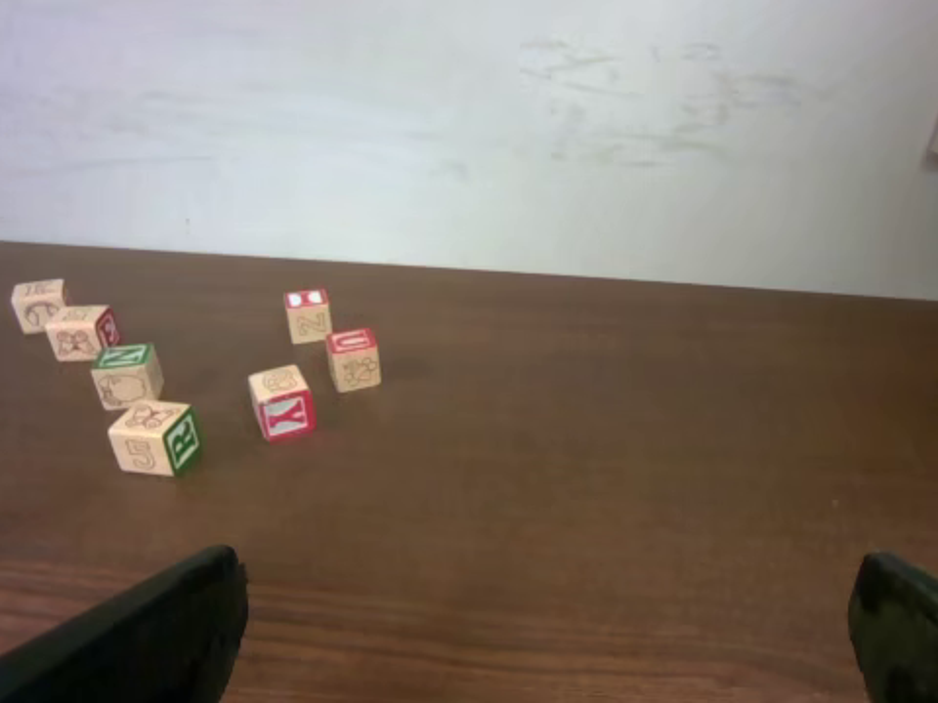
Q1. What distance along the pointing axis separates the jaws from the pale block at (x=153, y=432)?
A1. 21.3 cm

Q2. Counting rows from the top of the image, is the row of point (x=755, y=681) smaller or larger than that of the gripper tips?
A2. larger

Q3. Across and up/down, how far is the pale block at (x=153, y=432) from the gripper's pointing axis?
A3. 21.0 cm to the left and 10.8 cm down

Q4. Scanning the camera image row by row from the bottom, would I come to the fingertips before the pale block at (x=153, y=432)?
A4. yes

